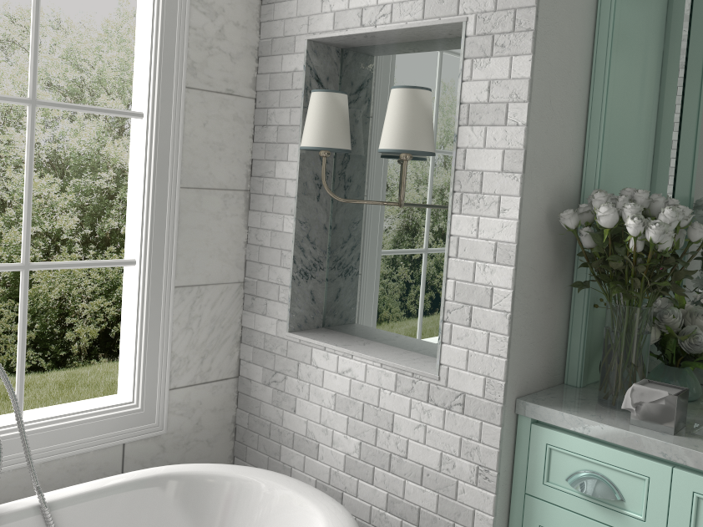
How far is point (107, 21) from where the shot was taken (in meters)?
7.69

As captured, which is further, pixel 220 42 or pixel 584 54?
pixel 220 42

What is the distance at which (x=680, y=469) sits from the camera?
1.92m

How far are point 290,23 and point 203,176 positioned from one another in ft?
2.17

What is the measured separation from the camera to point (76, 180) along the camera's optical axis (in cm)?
770

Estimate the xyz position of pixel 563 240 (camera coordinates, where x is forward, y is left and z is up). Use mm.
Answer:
(2324, -665, 74)

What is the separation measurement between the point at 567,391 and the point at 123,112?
5.67 ft

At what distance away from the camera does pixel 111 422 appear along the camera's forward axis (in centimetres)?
261

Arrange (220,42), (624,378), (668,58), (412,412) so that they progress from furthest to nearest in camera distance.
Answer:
(220,42)
(668,58)
(412,412)
(624,378)

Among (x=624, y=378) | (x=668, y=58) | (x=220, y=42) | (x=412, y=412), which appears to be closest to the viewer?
(x=624, y=378)

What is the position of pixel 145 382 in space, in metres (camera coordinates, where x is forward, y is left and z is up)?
(2.69, 0.74, -0.43)

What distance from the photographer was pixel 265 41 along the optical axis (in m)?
2.83

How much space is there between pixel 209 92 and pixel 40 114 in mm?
5355

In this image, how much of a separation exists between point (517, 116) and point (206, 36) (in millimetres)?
1234

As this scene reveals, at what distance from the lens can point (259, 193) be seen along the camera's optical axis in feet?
9.46

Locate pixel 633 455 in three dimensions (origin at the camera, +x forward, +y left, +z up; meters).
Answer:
(1.99, -0.74, -0.51)

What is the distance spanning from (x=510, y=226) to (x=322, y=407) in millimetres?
1005

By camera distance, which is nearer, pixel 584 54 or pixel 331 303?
pixel 584 54

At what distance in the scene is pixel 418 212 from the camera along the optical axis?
2.58 m

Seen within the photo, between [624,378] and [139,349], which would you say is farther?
[139,349]

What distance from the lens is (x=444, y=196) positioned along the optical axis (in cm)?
250

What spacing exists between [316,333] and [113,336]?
6049 millimetres

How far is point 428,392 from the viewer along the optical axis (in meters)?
2.36
